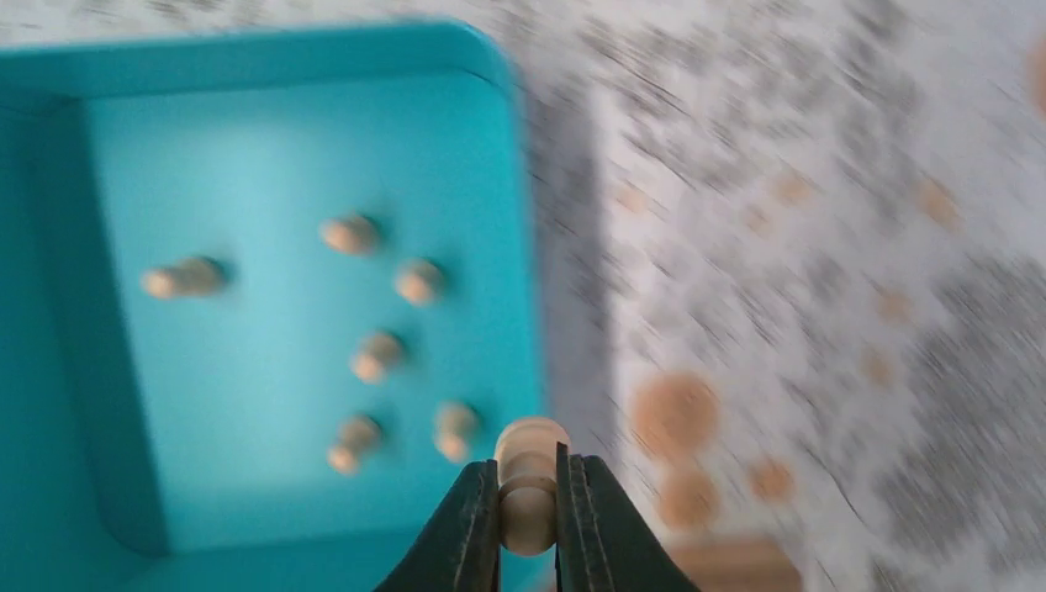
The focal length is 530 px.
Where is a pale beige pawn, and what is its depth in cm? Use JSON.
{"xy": [183, 280], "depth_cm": 18.6}
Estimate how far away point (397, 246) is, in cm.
21.0
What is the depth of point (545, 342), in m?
0.220
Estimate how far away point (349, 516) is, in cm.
22.4
